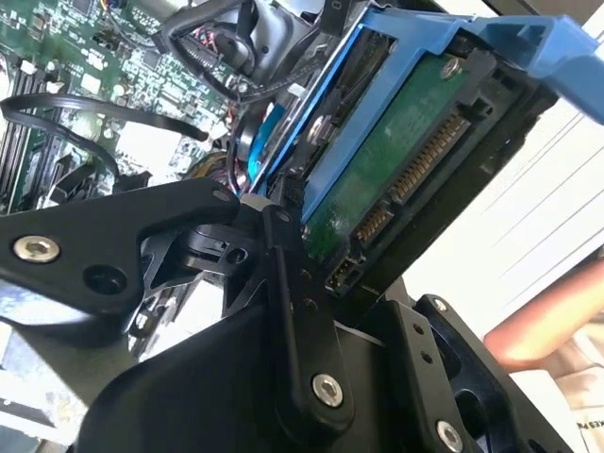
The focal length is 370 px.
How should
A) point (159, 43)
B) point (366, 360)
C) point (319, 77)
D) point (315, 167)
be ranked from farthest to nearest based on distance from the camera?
point (159, 43) → point (319, 77) → point (315, 167) → point (366, 360)

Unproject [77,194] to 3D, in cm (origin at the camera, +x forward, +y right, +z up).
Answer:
(30.6, -18.4, 2.6)

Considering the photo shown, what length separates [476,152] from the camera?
3.37 inches

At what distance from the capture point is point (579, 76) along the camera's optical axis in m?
0.071

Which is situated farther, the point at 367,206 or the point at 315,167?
the point at 315,167

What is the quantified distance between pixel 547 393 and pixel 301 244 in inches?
24.72

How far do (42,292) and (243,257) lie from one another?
5.6cm

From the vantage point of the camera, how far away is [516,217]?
1.250 feet

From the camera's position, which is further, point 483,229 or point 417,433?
point 483,229

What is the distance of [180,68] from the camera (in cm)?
29.8

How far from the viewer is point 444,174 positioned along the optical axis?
8.9 centimetres

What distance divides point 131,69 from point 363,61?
0.230 metres

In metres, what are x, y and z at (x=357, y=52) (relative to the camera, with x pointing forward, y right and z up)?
(0.157, 0.024, 0.073)

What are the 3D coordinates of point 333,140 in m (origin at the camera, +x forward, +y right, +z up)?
(0.145, 0.013, 0.033)

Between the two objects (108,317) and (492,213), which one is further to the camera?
(492,213)

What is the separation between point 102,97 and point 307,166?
0.243 meters

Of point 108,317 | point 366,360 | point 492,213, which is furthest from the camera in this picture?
point 492,213

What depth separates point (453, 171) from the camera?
0.289ft

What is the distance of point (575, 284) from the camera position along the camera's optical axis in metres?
0.542

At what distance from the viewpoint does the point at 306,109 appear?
183 millimetres

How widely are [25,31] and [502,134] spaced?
35.4 centimetres

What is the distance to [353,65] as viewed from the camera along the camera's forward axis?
0.156 meters

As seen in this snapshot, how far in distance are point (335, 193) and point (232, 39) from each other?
8.62 inches
